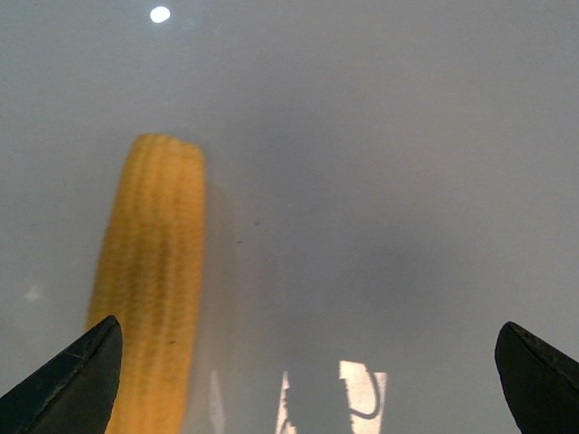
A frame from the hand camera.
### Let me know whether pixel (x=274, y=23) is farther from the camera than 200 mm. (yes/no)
Yes

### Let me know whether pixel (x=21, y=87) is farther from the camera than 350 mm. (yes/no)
No

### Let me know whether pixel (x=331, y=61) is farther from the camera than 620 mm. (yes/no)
No

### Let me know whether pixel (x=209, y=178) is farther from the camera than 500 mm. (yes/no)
No

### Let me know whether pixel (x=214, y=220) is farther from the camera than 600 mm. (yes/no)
No

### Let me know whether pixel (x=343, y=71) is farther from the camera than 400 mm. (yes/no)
No

